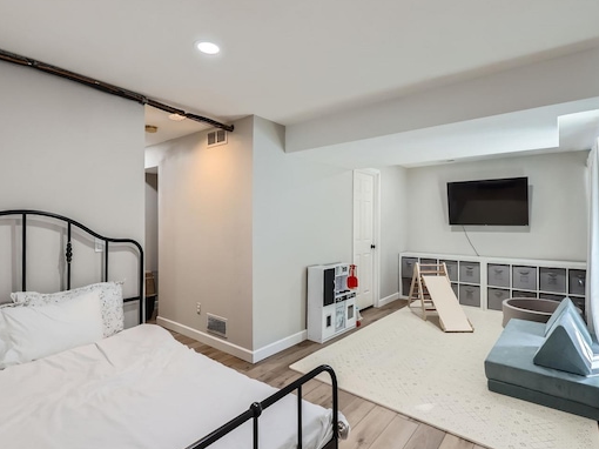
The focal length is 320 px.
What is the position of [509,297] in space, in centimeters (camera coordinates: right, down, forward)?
(321, 112, 470)

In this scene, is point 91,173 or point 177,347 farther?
point 91,173

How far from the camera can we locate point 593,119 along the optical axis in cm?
283

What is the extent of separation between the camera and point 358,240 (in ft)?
15.9

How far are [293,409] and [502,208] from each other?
189 inches

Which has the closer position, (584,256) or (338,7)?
(338,7)

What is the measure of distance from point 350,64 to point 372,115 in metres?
0.77

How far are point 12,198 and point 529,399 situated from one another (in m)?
3.95

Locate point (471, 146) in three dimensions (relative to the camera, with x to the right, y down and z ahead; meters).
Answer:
(1.75, -0.79, 3.15)

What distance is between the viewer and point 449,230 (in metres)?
5.50

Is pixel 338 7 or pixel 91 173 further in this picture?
pixel 91 173

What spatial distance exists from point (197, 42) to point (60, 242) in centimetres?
170

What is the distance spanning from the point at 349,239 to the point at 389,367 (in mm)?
1896

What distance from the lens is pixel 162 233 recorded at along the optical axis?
4.36 meters

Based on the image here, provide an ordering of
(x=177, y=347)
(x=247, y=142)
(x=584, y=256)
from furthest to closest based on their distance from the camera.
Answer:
(x=584, y=256), (x=247, y=142), (x=177, y=347)

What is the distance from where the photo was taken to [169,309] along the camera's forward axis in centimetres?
425

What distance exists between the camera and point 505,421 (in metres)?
2.16

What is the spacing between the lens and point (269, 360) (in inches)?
131

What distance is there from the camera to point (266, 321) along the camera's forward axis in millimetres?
3399

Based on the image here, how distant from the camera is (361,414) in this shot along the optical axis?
2.35 meters

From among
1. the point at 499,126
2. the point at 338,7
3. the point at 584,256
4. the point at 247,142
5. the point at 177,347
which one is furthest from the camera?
the point at 584,256

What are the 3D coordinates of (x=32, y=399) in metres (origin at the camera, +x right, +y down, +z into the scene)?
(-1.20, 0.79, 1.48)

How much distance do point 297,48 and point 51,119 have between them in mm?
1796
